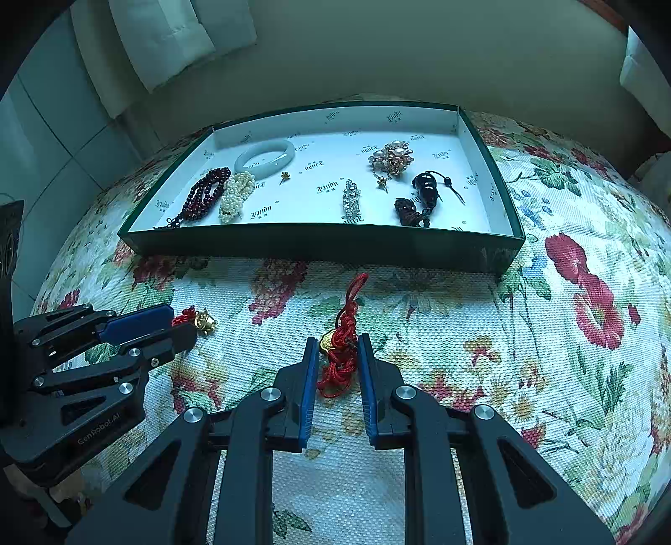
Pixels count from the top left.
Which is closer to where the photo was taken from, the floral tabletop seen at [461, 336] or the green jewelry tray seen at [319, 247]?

floral tabletop

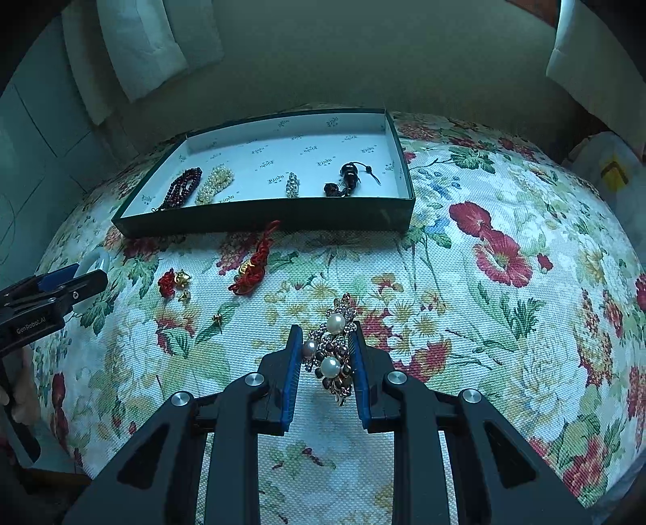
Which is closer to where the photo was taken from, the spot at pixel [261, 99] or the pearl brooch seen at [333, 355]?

pearl brooch seen at [333, 355]

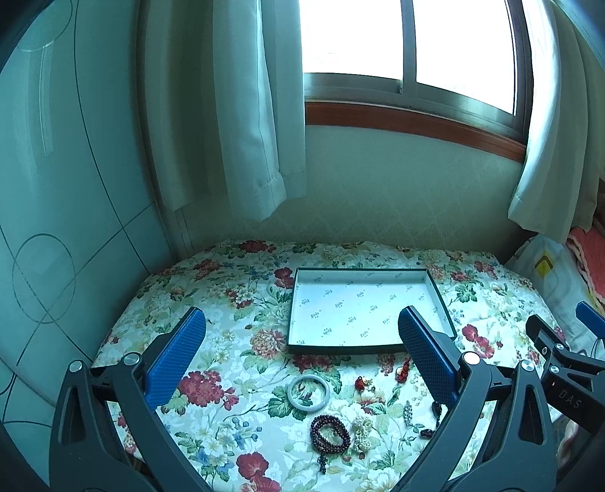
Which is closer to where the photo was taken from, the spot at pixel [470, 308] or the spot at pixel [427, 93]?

spot at pixel [470, 308]

